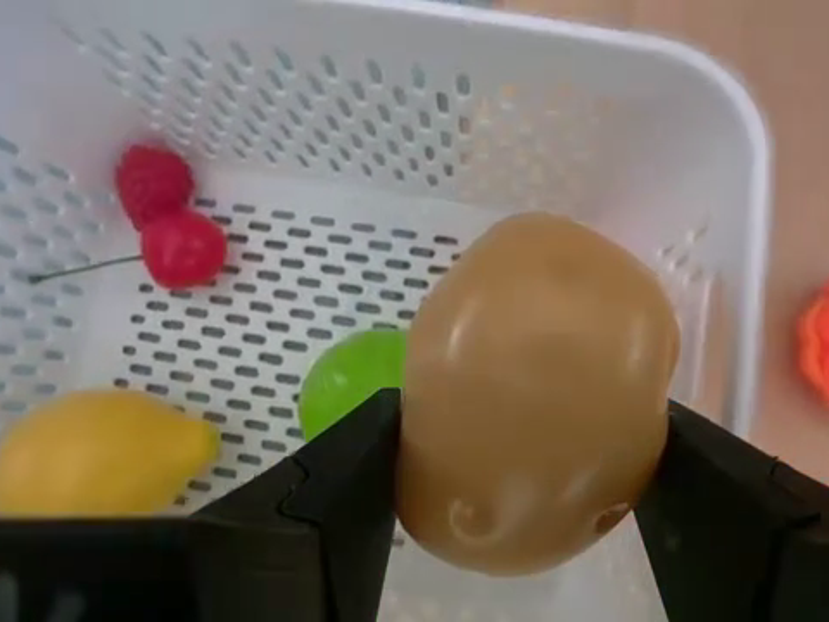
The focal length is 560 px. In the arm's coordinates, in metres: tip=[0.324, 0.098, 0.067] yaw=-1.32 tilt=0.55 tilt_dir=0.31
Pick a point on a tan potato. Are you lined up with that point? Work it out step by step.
Tan potato: pixel (534, 394)
Going straight down, the gripper lands at: (518, 414)
Offset right in the picture ≈ 0.000 m
Offset up in the picture ≈ 0.001 m
Picture right, in the arm's axes = (cos(yaw), sin(yaw)) = (cos(-1.32), sin(-1.32)) = (0.248, -0.969)
Picture up, in the arm's axes = (-sin(yaw), cos(yaw)) = (0.969, 0.248)
Move = offset right × picture right + offset up × picture up = 0.000 × (0.248, -0.969) + 0.001 × (0.969, 0.248) = (0.001, 0.000) m
Goal = tip + move = (0.324, 0.098) + (0.001, 0.000) = (0.325, 0.098) m
Length of the move = √(0.001² + 0.000²) = 0.001 m
Lined up (within 0.02 m)? 0.001 < 0.02, so yes
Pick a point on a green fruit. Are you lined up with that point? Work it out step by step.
Green fruit: pixel (349, 377)
Going straight down, the gripper lands at: (518, 414)
Offset right in the picture ≈ -0.041 m
Offset up in the picture ≈ 0.010 m
Picture right, in the arm's axes = (cos(yaw), sin(yaw)) = (cos(-1.32), sin(-1.32)) = (0.248, -0.969)
Picture up, in the arm's axes = (-sin(yaw), cos(yaw)) = (0.969, 0.248)
Move = offset right × picture right + offset up × picture up = -0.041 × (0.248, -0.969) + 0.010 × (0.969, 0.248) = (0.000, 0.042) m
Goal = tip + move = (0.324, 0.098) + (0.000, 0.042) = (0.324, 0.140) m
Length of the move = √(0.000² + 0.042²) = 0.042 m
Lined up (within 0.02 m)? 0.042 ≥ 0.02, so no
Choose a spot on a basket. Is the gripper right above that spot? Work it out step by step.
Basket: pixel (721, 156)
Going straight down, the gripper lands at: (518, 414)
Offset right in the picture ≈ 0.045 m
Offset up in the picture ≈ 0.055 m
Picture right, in the arm's axes = (cos(yaw), sin(yaw)) = (cos(-1.32), sin(-1.32)) = (0.248, -0.969)
Picture up, in the arm's axes = (-sin(yaw), cos(yaw)) = (0.969, 0.248)
Move = offset right × picture right + offset up × picture up = 0.045 × (0.248, -0.969) + 0.055 × (0.969, 0.248) = (0.064, -0.030) m
Goal = tip + move = (0.324, 0.098) + (0.064, -0.030) = (0.388, 0.068) m
Length of the move = √(0.064² + (-0.030)²) = 0.071 m
Lined up (within 0.02 m)? 0.071 ≥ 0.02, so no
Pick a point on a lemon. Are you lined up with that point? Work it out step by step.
Lemon: pixel (90, 453)
Going straight down, the gripper lands at: (518, 414)
Offset right in the picture ≈ -0.110 m
Offset up in the picture ≈ -0.009 m
Picture right, in the arm's axes = (cos(yaw), sin(yaw)) = (cos(-1.32), sin(-1.32)) = (0.248, -0.969)
Picture up, in the arm's axes = (-sin(yaw), cos(yaw)) = (0.969, 0.248)
Move = offset right × picture right + offset up × picture up = -0.110 × (0.248, -0.969) + (-0.009) × (0.969, 0.248) = (-0.036, 0.104) m
Goal = tip + move = (0.324, 0.098) + (-0.036, 0.104) = (0.288, 0.202) m
Length of the move = √((-0.036)² + 0.104²) = 0.110 m
Lined up (within 0.02 m)? 0.110 ≥ 0.02, so no
